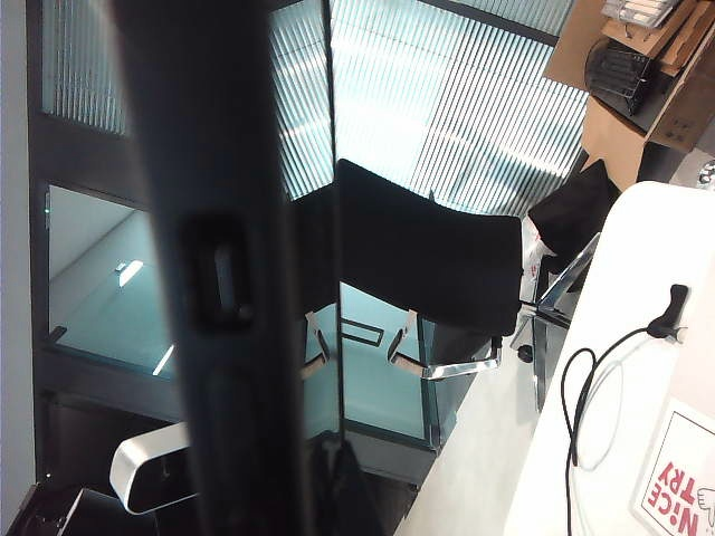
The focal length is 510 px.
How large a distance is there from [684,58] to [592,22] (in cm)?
57.0

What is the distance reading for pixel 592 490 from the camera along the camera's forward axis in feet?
1.516

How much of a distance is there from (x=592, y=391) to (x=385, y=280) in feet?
3.303

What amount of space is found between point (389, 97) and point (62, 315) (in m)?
2.551

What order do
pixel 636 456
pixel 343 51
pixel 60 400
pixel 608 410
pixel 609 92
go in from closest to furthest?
1. pixel 636 456
2. pixel 608 410
3. pixel 609 92
4. pixel 343 51
5. pixel 60 400

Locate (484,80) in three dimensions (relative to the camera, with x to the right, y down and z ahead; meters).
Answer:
(0.481, -0.742, 2.040)

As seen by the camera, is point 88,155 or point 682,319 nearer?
point 682,319

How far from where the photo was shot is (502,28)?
1942 millimetres

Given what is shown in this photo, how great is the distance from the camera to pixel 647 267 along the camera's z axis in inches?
19.11

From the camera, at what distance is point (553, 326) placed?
72.48 inches

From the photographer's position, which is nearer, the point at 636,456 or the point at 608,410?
the point at 636,456

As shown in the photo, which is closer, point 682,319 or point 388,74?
point 682,319

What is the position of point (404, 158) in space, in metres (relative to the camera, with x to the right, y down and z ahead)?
(0.178, -0.472, 2.210)

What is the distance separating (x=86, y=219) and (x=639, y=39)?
3311 millimetres

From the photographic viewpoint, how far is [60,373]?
3.169 m

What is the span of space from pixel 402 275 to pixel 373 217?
20.3 cm

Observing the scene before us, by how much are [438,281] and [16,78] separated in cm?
203.2

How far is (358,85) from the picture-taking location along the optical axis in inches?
81.61

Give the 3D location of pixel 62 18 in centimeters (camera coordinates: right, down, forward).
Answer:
(-124.8, -102.5, 209.6)

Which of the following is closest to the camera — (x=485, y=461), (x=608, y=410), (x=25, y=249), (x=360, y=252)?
(x=608, y=410)

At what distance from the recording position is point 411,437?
324.1 centimetres

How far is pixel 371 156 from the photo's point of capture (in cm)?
221.5

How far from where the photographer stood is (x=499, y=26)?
1.941 metres
